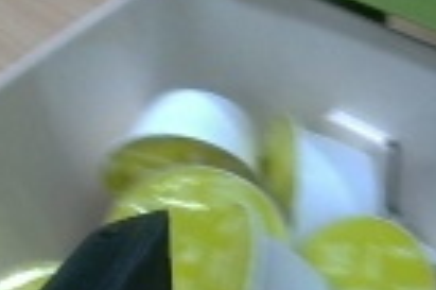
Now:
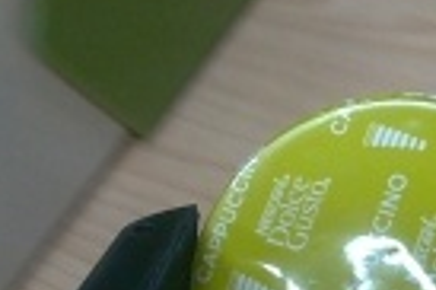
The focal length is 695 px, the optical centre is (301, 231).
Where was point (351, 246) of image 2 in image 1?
out of view
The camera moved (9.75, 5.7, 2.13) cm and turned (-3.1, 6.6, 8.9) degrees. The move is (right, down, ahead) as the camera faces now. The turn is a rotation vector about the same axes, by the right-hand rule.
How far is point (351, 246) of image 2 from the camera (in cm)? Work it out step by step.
Same point in image 1: out of view, so can't triangulate
Estimated depth ≈ 8.5 cm
